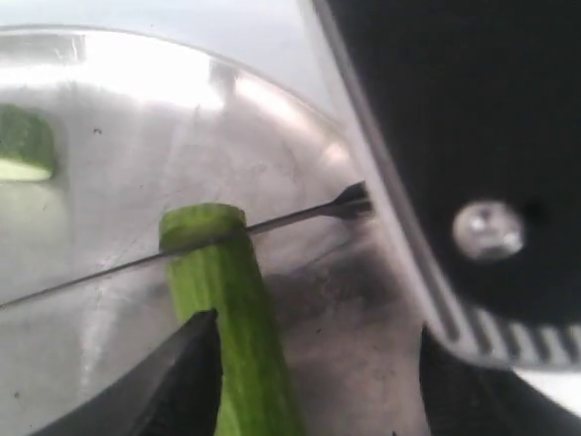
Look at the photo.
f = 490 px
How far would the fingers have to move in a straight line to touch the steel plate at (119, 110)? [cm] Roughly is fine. about 12 centimetres
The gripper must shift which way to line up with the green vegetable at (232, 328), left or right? left
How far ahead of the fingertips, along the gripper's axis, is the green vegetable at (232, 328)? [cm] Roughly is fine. about 1 centimetre
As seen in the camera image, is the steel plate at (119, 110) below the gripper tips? no
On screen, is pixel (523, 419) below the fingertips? yes
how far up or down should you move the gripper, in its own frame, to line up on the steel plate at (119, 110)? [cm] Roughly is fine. up: 4 centimetres
